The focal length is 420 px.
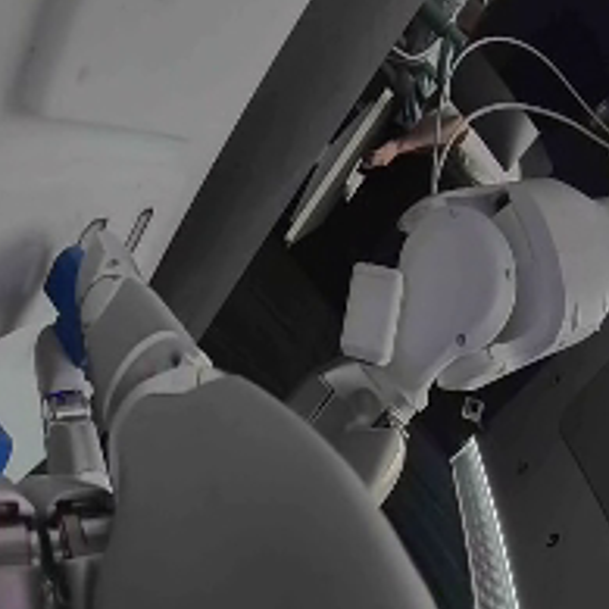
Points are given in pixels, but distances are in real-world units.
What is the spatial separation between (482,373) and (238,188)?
207 millimetres

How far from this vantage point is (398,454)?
271 mm

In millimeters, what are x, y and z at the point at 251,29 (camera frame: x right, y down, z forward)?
(-16, -91, 166)

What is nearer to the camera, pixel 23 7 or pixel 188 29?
pixel 23 7

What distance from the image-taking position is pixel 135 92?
0.12 meters

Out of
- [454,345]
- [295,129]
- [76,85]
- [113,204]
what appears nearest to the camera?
[76,85]

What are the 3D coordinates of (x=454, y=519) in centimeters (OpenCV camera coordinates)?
(99.4, 100.0, 248.3)

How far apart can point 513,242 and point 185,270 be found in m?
0.25

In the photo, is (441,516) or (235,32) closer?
(235,32)

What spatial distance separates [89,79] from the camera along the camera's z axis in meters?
0.09

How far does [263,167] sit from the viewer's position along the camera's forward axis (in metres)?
0.36

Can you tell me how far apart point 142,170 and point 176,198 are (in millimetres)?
54

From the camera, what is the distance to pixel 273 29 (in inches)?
7.37

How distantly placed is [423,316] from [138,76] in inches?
7.56

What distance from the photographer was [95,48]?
0.293 feet

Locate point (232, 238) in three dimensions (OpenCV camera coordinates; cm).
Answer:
(-7.1, -5.5, 43.1)

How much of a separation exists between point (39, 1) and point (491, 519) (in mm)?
2887

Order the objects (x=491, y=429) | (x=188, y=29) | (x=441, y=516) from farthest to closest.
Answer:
(x=491, y=429) > (x=441, y=516) > (x=188, y=29)

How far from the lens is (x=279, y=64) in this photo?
24.3cm

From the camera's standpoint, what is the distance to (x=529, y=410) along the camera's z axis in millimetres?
2950

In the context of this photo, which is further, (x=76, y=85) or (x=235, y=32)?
(x=235, y=32)

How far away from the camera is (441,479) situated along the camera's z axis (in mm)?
2748

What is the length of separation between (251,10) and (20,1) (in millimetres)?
103
